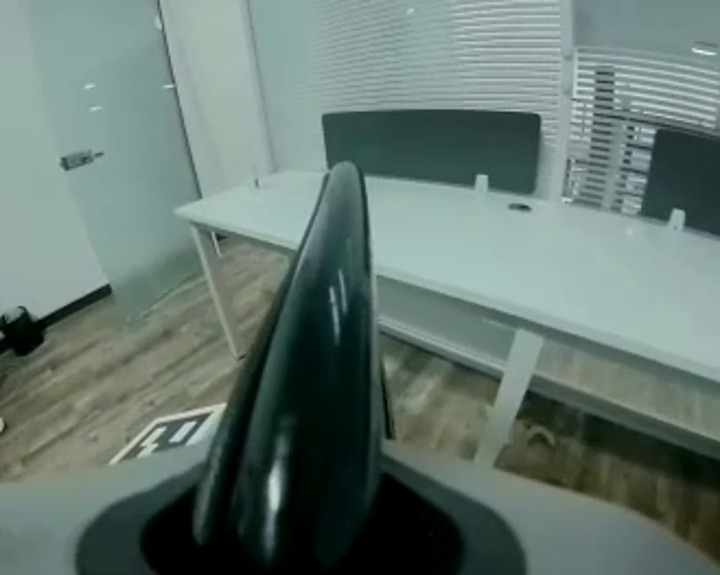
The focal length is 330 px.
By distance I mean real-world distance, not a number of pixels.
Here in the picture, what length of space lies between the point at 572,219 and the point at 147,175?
87.26 inches

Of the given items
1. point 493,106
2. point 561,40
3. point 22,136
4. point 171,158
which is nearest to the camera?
point 561,40

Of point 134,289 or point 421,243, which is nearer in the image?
point 421,243

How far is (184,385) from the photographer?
1327 mm

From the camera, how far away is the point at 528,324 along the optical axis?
1.709 feet

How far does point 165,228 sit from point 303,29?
1.572 m

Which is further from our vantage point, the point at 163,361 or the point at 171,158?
the point at 171,158

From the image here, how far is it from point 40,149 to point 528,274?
95.48 inches

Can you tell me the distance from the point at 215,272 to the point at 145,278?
103.1 centimetres

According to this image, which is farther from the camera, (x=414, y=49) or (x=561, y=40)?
(x=414, y=49)

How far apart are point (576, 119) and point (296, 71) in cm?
103.2

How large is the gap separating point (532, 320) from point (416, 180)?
73.9 cm

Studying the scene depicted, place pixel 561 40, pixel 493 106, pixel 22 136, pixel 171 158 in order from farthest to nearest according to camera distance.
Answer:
1. pixel 171 158
2. pixel 22 136
3. pixel 493 106
4. pixel 561 40

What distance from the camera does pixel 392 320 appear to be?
61.94 inches

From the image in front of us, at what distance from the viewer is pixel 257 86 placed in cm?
131.3

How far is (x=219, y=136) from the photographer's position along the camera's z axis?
168.7cm

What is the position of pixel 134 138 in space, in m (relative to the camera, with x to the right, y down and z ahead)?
(-1.377, -0.930, 1.645)

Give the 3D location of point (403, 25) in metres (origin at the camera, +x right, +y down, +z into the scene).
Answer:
(0.163, -0.824, 0.880)

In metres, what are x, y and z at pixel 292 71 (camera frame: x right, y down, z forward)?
(-0.259, -0.897, 1.189)

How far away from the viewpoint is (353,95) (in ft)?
3.612

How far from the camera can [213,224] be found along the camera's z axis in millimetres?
958

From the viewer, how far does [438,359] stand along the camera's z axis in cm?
143.8

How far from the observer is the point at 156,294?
1.953 metres
